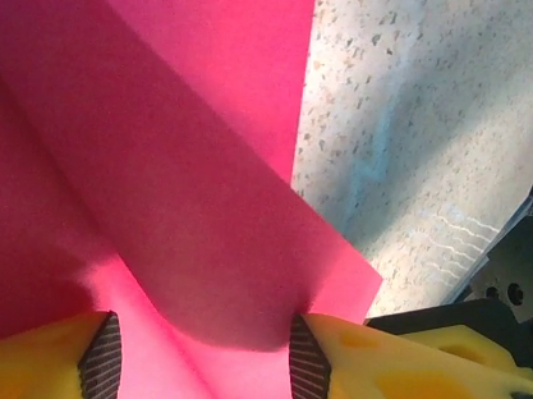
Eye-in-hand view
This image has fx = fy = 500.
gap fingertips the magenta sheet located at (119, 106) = 0.048 m.
